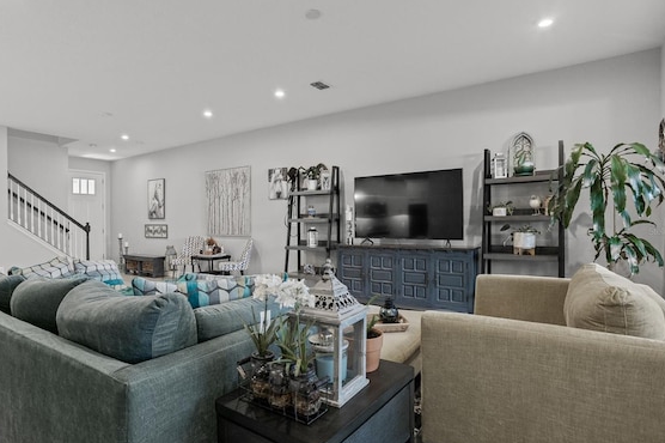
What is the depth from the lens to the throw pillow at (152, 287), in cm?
167.1
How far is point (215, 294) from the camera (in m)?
1.68
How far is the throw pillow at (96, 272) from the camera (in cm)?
270.5
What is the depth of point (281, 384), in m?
1.14
